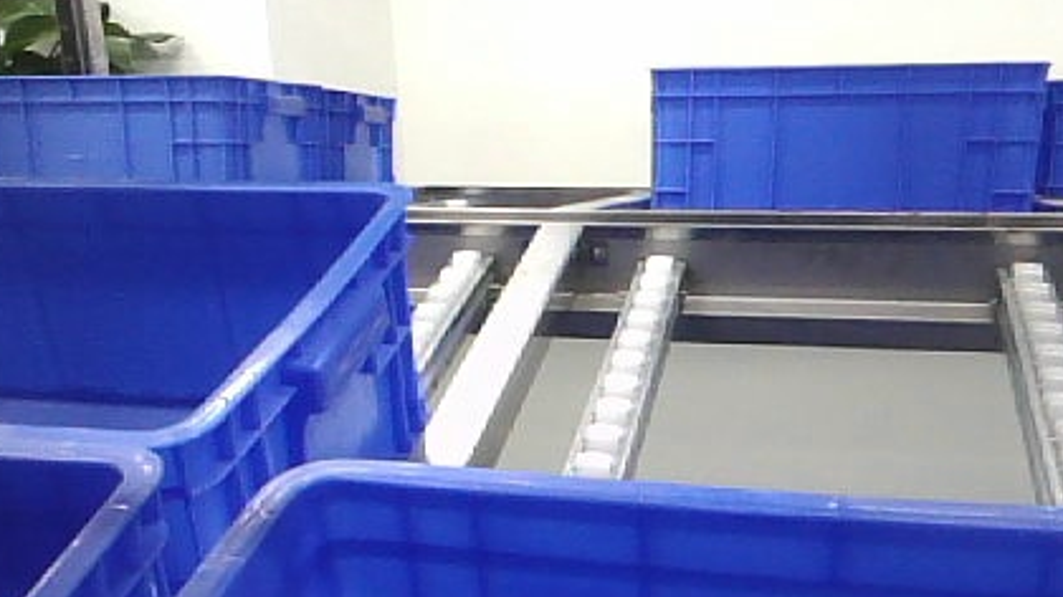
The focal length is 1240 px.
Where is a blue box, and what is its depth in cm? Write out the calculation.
Location: (942, 137)
Endpoints: (654, 136), (1038, 136)
Apparent size = 1038 - 654 = 384 px
Actual size ~ 42.4 cm
Distance = focal length * actual size / apparent size = 1240 * 42.4 / 384 = 136.9 cm
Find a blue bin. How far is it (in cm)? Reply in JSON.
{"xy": [150, 130], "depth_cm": 160.0}
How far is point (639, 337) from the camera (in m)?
0.973
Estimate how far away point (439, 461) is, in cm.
78.6
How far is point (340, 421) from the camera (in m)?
0.678
